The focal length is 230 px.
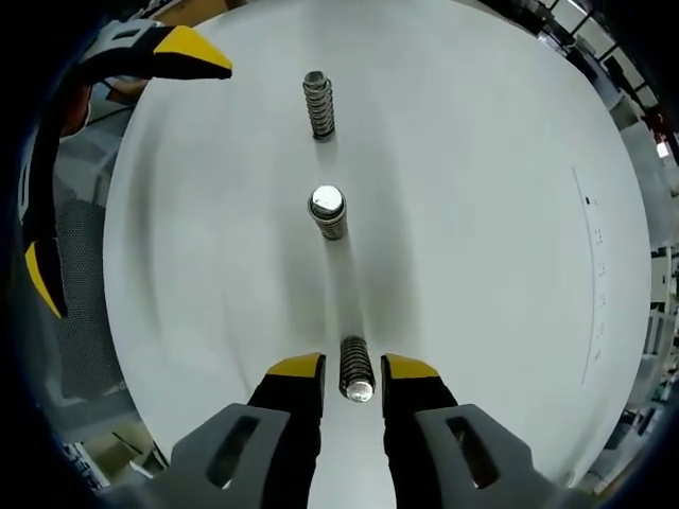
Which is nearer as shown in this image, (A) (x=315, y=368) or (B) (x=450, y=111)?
(A) (x=315, y=368)

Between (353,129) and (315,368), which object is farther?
(353,129)

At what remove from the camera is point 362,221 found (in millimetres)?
142

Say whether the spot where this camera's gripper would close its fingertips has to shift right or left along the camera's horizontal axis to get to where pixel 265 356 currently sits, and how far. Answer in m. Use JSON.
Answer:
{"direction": "left", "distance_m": 0.060}

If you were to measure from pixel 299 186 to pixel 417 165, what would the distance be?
84 mm

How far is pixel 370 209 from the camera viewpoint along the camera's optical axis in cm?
14.3

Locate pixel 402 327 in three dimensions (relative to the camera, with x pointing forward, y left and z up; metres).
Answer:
(0.138, -0.035, -0.045)

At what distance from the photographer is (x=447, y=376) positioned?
0.136 metres

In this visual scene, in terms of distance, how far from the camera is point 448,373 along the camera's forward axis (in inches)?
5.37

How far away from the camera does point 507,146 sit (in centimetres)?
15.0

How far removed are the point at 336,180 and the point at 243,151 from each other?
0.079 metres

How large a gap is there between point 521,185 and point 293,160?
19.2 centimetres

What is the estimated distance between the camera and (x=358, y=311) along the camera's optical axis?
138 millimetres

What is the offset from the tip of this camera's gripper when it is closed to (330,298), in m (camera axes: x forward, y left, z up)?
(0.013, 0.015, 0.037)

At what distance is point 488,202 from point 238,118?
215 mm

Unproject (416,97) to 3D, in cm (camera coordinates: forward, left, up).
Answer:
(15.1, -5.8, 13.9)

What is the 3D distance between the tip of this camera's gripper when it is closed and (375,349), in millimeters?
18

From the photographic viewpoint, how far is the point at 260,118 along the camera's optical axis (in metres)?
0.146

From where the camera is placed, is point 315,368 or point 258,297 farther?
point 258,297

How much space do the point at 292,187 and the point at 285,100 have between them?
85mm

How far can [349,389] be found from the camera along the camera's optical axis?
3.45 inches

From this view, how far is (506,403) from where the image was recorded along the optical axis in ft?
0.442

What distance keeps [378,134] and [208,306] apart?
177mm

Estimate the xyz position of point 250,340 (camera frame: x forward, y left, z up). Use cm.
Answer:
(13.5, 6.7, -5.6)

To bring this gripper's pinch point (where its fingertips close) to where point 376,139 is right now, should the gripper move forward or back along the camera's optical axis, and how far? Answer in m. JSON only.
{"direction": "forward", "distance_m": 0.021}
